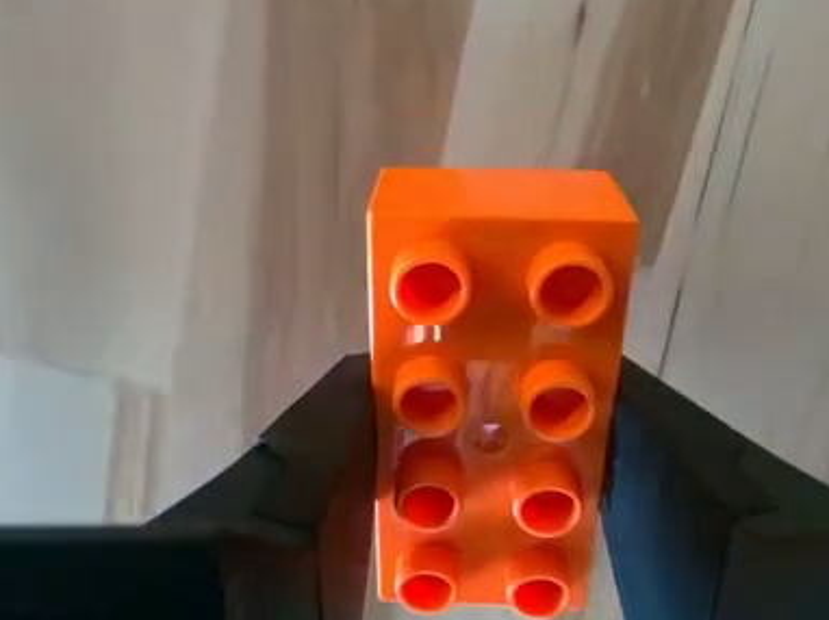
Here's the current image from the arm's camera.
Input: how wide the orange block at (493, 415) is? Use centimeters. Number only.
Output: 3.0
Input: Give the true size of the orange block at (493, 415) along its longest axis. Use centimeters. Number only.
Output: 6.2
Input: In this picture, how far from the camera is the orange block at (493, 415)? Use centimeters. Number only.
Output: 8.9
